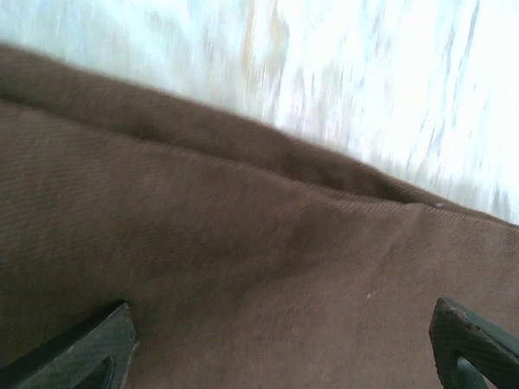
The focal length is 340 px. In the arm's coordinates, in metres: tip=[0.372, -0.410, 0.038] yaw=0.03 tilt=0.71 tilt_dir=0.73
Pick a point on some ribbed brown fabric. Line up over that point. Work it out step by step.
Ribbed brown fabric: pixel (281, 271)
Where the gripper would land: (244, 298)
Offset right in the image ≈ 0.014 m
Offset up in the image ≈ 0.008 m
Image right, in the arm's axes = (cos(yaw), sin(yaw)) = (cos(0.03), sin(0.03)) = (1.000, 0.030)
Image up, in the arm's axes = (-sin(yaw), cos(yaw)) = (-0.030, 1.000)
Move = offset right × image right + offset up × image up = 0.014 × (1.000, 0.030) + 0.008 × (-0.030, 1.000) = (0.014, 0.008) m
New position = tip + move = (0.372, -0.410) + (0.014, 0.008) = (0.386, -0.402) m
Distance to move = √(0.014² + 0.008²) = 0.016 m
Lined up before moving (within 0.02 m)? 0.016 < 0.02, so yes
